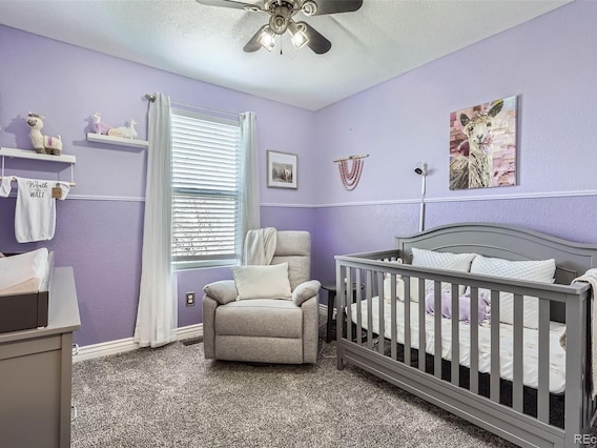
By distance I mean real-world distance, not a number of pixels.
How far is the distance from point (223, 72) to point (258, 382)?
2564 mm

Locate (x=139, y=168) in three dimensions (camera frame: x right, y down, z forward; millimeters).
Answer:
(-1367, -476, 2814)

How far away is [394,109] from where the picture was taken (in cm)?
301

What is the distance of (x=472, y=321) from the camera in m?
1.60

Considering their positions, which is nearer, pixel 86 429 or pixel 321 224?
pixel 86 429

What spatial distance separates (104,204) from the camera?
2.66 metres

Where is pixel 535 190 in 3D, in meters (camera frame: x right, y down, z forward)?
(1.58, -0.22, 2.12)

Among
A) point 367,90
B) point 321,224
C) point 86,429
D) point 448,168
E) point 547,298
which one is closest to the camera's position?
point 547,298

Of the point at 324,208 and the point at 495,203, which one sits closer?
the point at 495,203

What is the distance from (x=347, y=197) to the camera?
3.51 m

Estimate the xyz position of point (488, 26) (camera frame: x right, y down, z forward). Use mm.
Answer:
(1315, -1365, 2207)

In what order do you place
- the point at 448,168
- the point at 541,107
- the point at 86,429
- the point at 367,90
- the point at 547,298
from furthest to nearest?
the point at 367,90
the point at 448,168
the point at 541,107
the point at 86,429
the point at 547,298

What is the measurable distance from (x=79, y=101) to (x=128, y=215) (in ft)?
3.08

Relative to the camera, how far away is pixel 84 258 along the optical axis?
2.57 meters

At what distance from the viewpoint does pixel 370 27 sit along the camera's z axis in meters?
2.22

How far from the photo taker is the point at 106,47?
255 cm

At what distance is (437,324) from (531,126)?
4.88ft

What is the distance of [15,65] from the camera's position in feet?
7.63

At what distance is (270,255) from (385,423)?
1686 millimetres

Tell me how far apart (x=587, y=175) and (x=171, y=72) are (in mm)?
3236

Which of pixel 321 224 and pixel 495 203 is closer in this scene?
pixel 495 203

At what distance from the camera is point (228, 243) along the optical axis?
331 cm

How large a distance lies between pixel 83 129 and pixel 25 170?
494 mm
